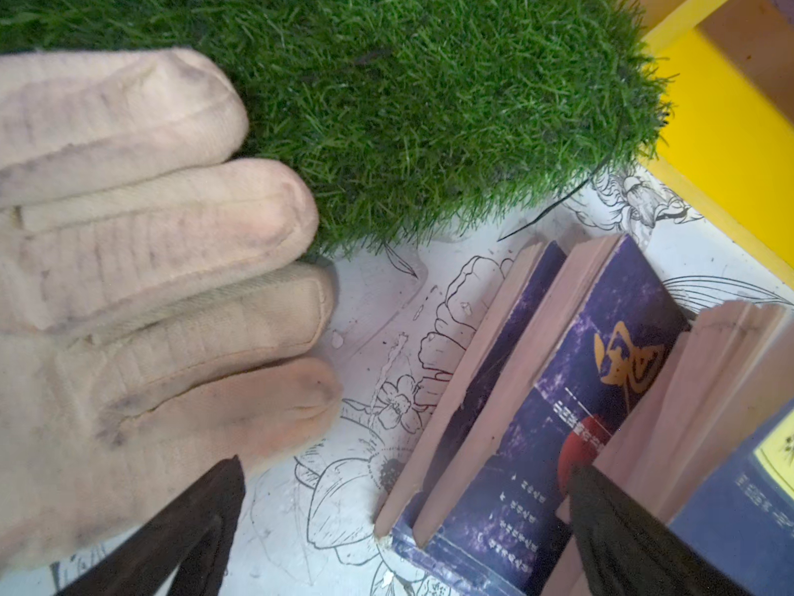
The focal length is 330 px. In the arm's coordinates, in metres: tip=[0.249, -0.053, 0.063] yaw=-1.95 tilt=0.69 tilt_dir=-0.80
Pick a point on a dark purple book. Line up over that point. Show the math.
Dark purple book: pixel (493, 551)
Going straight down, the gripper lands at: (357, 434)
Gap right in the image: about 0.050 m
Gap up in the image: about -0.039 m
Image right, in the arm's axes = (cos(yaw), sin(yaw)) = (cos(-1.95), sin(-1.95)) = (-0.370, -0.929)
Image up, in the arm's axes = (-sin(yaw), cos(yaw)) = (0.929, -0.370)
Move = gap right * image right + gap up * image up = 0.050 * (-0.370, -0.929) + (-0.039) * (0.929, -0.370) = (-0.055, -0.032) m
New position = tip + move = (0.249, -0.053) + (-0.055, -0.032) = (0.194, -0.085) m
Length of the move = sqrt((-0.055)^2 + (-0.032)^2) = 0.064 m
Lined up to begin with (within 0.02 m)? 0.064 >= 0.02, so no
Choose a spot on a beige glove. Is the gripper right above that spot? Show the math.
Beige glove: pixel (122, 292)
Going straight down, the gripper lands at: (357, 434)
Gap right in the image: about -0.078 m
Gap up in the image: about 0.051 m
Image right, in the arm's axes = (cos(yaw), sin(yaw)) = (cos(-1.95), sin(-1.95)) = (-0.370, -0.929)
Image up, in the arm's axes = (-sin(yaw), cos(yaw)) = (0.929, -0.370)
Move = gap right * image right + gap up * image up = -0.078 * (-0.370, -0.929) + 0.051 * (0.929, -0.370) = (0.076, 0.054) m
New position = tip + move = (0.249, -0.053) + (0.076, 0.054) = (0.325, 0.001) m
Length of the move = sqrt(0.076^2 + 0.054^2) = 0.093 m
Lined up (within 0.02 m)? 0.093 >= 0.02, so no
